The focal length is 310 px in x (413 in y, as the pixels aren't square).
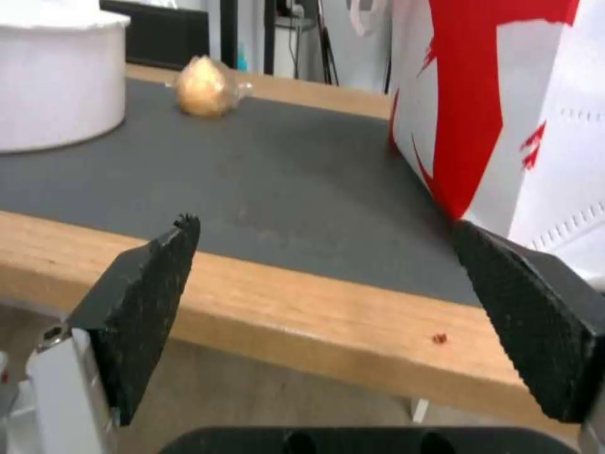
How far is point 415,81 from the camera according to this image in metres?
0.295

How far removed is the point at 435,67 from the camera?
263 mm

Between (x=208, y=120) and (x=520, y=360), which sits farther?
(x=208, y=120)

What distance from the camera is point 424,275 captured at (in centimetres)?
25.9

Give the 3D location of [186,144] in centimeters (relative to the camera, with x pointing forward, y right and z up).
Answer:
(40.2, -15.3, 8.1)

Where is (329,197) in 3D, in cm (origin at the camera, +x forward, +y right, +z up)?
(33.6, 2.9, 2.4)

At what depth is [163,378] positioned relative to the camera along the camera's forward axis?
1060 mm

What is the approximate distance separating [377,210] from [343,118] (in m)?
0.262

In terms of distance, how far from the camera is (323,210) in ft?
1.036

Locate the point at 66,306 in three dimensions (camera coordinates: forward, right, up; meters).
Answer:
(0.230, -0.180, -0.046)

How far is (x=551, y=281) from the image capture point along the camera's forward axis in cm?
8.2

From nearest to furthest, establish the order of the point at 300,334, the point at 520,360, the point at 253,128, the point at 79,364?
the point at 79,364
the point at 520,360
the point at 300,334
the point at 253,128

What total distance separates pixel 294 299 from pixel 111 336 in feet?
0.530

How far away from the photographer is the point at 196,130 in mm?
442

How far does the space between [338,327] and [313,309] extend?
2.0cm

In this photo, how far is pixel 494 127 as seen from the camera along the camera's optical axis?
0.728 ft

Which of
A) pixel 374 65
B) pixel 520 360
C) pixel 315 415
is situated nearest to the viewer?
pixel 520 360

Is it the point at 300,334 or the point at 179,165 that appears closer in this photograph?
the point at 300,334

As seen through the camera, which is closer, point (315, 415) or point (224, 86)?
point (224, 86)

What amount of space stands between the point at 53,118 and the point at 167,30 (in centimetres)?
42.7

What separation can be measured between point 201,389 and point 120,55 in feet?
2.928

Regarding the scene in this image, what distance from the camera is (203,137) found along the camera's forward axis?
425 millimetres

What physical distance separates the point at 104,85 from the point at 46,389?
1.251 ft
